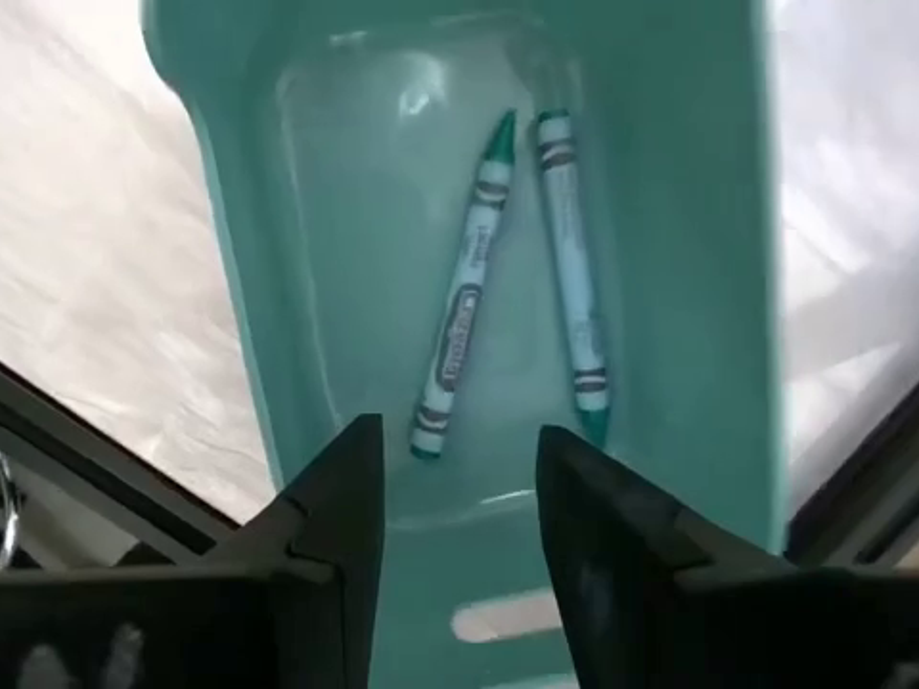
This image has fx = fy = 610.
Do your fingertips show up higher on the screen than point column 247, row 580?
Yes.

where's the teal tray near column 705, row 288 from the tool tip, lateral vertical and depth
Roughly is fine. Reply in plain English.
In gripper coordinates, the offset from the fingertips to the teal tray near column 705, row 288 is 5 centimeters right, 2 centimeters up and 3 centimeters forward.

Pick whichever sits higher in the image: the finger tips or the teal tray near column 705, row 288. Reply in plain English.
In the image, the teal tray near column 705, row 288 appears higher than the finger tips.

